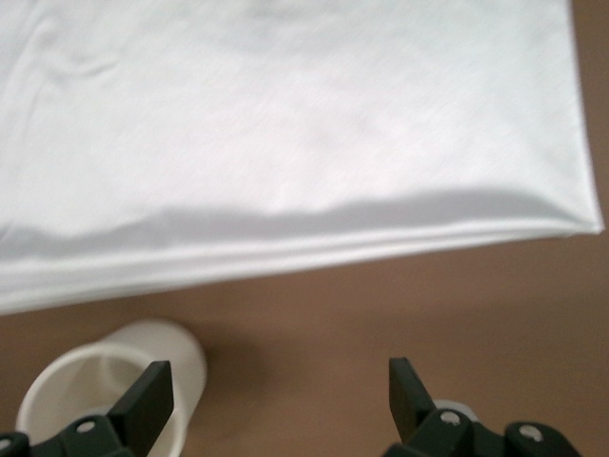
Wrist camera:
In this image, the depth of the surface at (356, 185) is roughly 0.305 meters.
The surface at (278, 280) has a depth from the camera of 0.306 meters.
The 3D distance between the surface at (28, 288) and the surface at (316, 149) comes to 0.253 meters.
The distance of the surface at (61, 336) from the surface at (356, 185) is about 0.269 meters.
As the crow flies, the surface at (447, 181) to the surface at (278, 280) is 0.165 meters.
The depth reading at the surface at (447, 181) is 0.309 meters.
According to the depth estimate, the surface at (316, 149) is 0.306 meters from the camera.
